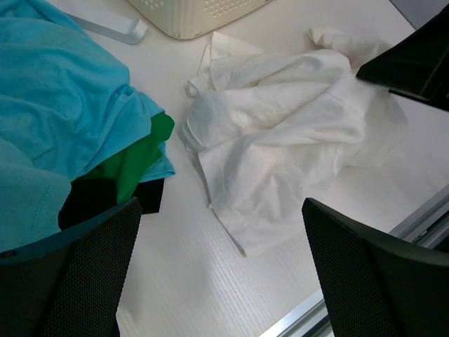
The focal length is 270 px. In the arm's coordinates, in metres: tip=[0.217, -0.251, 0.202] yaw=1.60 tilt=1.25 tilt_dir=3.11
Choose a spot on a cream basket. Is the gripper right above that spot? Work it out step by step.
Cream basket: pixel (183, 19)
Spot straight below the gripper: (192, 246)
Error right in the image ≈ -0.032 m
Error up in the image ≈ 0.300 m
Image right, in the arm's axes = (cos(yaw), sin(yaw)) = (cos(1.60), sin(1.60)) = (-0.029, 1.000)
Image up, in the arm's axes = (-sin(yaw), cos(yaw)) = (-1.000, -0.029)
Move = error right × image right + error up × image up = -0.032 × (-0.029, 1.000) + 0.300 × (-1.000, -0.029) = (-0.299, -0.041) m
Target = tip + move = (0.217, -0.251) + (-0.299, -0.041) = (-0.082, -0.292) m
Length of the move = √((-0.299)² + (-0.041)²) = 0.302 m
Lined up (within 0.02 m)? 0.302 ≥ 0.02, so no
